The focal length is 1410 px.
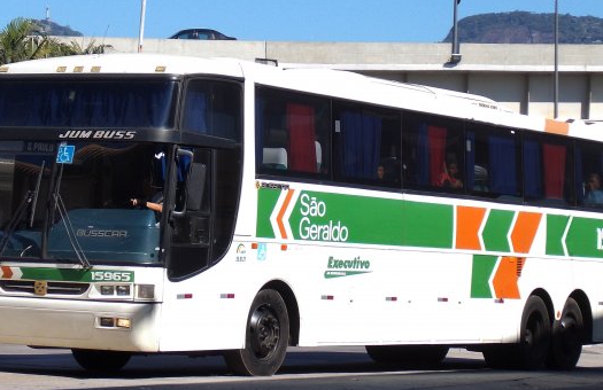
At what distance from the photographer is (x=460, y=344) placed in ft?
65.5

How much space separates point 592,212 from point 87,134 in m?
10.6

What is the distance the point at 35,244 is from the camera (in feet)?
49.1

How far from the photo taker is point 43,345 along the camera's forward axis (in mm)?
15084

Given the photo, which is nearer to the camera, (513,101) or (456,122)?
(456,122)

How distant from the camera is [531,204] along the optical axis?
2145 centimetres

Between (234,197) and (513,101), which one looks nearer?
(234,197)

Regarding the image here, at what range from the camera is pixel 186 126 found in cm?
1506

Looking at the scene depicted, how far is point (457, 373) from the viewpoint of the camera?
19291 mm

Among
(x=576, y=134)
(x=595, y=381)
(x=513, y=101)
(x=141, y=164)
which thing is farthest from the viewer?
(x=513, y=101)

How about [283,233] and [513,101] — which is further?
[513,101]

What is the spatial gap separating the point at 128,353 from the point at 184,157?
2599 mm

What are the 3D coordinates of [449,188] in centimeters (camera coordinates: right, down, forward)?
(206, -9, 1959)

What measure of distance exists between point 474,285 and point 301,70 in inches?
188

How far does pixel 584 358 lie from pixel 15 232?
16.3 metres

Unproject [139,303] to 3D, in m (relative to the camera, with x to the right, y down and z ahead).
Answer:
(-1.67, 1.12, 14.49)

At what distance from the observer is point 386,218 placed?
18.3m

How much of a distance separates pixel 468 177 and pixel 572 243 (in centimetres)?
324

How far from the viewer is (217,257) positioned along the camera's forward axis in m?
15.4

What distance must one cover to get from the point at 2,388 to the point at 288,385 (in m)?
3.05

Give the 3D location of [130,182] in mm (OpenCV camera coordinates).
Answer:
(-1802, -127, 14823)

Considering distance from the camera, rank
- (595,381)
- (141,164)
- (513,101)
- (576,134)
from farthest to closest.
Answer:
(513,101)
(576,134)
(595,381)
(141,164)

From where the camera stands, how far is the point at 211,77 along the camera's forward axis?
15.5 metres
